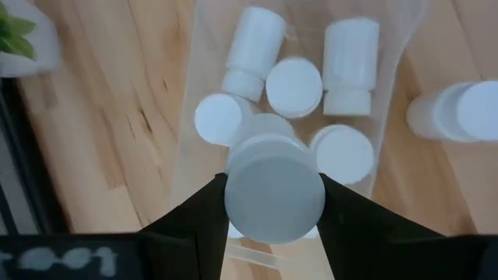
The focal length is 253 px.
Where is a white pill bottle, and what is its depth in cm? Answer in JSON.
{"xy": [274, 193], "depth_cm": 8.7}
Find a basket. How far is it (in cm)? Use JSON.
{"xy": [189, 92], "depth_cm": 25.8}
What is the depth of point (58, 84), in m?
0.290
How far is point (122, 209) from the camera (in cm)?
28.2
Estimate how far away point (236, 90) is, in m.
0.204
